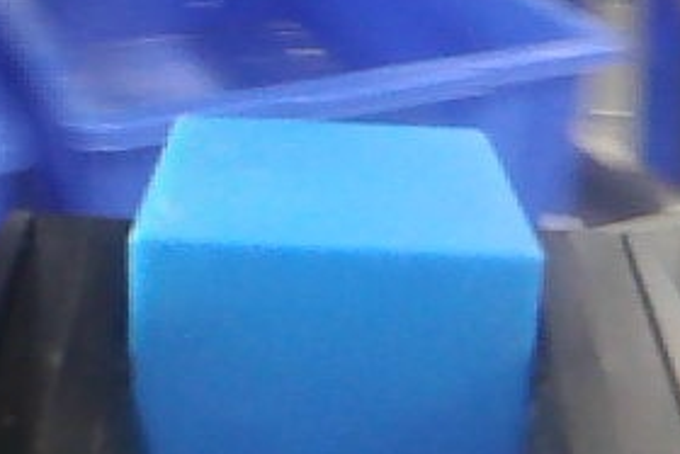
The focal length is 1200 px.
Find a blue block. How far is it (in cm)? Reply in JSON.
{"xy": [338, 275], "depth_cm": 9.6}
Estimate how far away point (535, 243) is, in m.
0.100
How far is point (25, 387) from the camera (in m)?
0.090
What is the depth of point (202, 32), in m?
1.079
